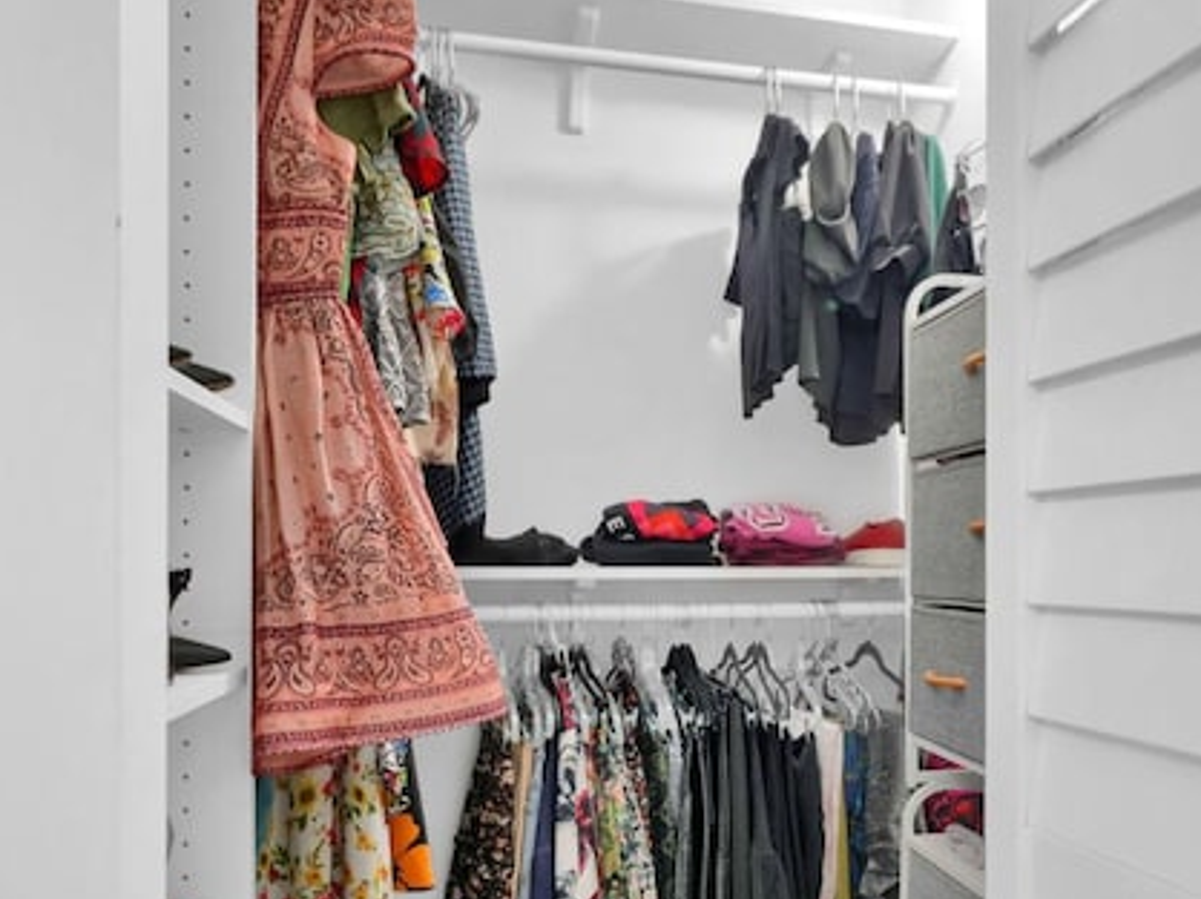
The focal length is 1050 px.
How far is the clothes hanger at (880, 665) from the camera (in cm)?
262.5
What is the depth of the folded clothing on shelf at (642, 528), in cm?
231.2
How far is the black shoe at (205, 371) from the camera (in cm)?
97.5
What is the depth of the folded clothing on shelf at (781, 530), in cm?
239.1
